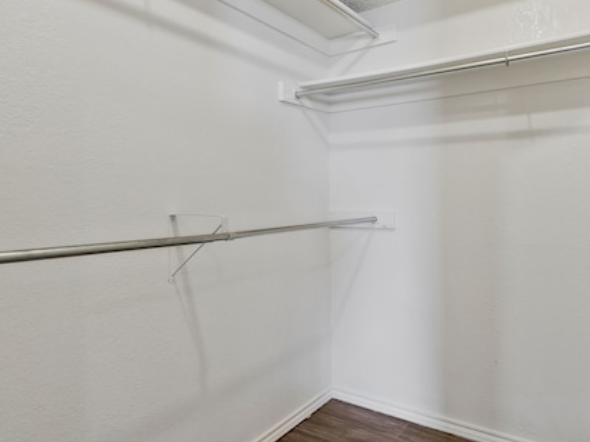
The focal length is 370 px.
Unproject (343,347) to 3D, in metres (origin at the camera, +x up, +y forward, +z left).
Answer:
(-0.82, 2.44, -0.33)

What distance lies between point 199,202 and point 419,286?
1.29 metres

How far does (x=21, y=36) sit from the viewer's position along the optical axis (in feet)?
4.02

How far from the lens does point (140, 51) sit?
150 centimetres

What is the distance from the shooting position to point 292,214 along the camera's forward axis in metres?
2.17

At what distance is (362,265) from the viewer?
7.63ft

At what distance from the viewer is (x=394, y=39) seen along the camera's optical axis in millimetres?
2082

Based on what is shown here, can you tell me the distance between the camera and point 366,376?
2338 mm

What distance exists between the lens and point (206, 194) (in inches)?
68.3

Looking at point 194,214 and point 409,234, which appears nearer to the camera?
point 194,214

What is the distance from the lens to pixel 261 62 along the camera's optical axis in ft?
6.41

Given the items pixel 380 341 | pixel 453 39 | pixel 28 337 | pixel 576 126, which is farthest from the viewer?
pixel 380 341

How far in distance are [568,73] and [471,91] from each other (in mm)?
440

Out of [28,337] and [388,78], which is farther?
[388,78]

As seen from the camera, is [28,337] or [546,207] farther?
[546,207]

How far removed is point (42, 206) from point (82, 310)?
14.4 inches

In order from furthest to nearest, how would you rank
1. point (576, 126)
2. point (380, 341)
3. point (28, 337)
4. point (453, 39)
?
point (380, 341), point (453, 39), point (576, 126), point (28, 337)

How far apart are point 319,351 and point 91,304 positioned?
4.67 ft

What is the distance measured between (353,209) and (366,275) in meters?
0.43

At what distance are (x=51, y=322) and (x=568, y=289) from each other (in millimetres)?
2080

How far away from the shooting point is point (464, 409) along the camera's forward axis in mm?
1967

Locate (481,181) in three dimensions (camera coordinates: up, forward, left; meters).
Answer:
(0.21, 1.84, -0.99)

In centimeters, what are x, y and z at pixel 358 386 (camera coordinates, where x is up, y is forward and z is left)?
(-104, 238, -42)
